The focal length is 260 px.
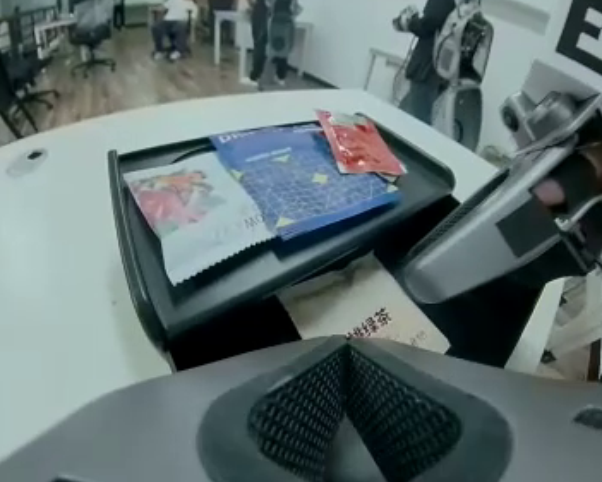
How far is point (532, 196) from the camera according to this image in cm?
8.2

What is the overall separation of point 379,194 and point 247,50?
3.466 metres

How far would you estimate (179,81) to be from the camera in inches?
99.33

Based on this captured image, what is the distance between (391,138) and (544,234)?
0.183 metres

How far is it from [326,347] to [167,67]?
13.006 feet

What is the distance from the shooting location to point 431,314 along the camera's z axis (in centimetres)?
17.9

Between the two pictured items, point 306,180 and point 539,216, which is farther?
point 306,180

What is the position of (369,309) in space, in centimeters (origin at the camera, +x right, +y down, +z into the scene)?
(4.8, 5.0, 17.8)

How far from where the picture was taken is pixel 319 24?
245.0 centimetres

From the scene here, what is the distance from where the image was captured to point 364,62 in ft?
7.481

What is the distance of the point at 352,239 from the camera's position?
147 mm

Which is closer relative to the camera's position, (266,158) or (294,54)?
(266,158)

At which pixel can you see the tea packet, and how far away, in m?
(366, 313), 0.177 m

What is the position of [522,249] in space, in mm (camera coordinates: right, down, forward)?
(97, 6, 90)

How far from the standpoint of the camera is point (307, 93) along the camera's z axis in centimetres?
51.1

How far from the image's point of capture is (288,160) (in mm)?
174

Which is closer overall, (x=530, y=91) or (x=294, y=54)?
(x=530, y=91)

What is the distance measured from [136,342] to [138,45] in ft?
17.739
